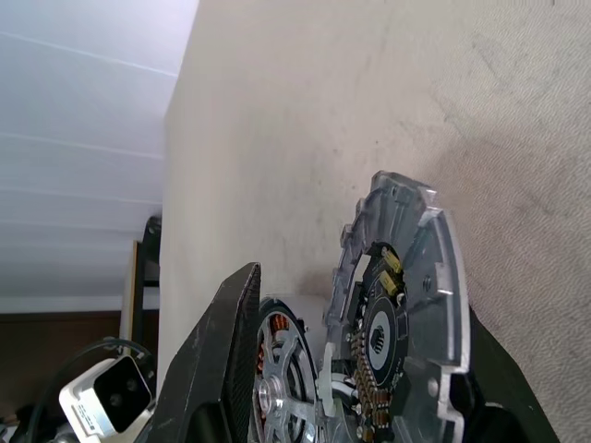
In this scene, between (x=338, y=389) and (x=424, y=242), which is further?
(x=338, y=389)

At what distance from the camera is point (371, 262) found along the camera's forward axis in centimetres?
10.3

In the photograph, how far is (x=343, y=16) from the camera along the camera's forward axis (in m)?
0.187

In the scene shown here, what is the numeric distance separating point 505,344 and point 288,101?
185 mm

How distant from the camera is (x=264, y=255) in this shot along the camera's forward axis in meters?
0.251

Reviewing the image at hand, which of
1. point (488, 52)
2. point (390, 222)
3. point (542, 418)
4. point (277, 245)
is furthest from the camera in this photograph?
point (277, 245)

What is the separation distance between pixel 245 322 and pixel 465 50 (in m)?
0.113

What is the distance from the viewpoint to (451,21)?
127 millimetres

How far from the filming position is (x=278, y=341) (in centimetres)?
16.8

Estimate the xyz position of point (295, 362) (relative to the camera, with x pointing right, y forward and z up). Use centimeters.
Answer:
(0.2, 15.5, -5.9)

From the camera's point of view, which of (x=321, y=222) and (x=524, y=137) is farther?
(x=321, y=222)

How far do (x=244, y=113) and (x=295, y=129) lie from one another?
0.338ft

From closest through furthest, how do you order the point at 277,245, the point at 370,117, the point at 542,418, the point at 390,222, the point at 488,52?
the point at 542,418
the point at 390,222
the point at 488,52
the point at 370,117
the point at 277,245

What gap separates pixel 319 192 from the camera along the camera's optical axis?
19.1 centimetres

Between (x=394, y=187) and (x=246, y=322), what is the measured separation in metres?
0.044

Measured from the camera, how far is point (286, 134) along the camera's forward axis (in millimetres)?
231

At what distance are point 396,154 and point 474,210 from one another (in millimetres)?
42

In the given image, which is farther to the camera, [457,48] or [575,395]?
[457,48]

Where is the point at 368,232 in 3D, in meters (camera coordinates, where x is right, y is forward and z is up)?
(0.021, 0.099, -0.002)

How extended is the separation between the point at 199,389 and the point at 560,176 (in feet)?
0.322

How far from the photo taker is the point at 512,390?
6.5 centimetres

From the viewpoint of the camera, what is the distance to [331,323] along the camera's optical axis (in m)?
0.122

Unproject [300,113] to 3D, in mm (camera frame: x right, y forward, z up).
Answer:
(6, 218, 66)
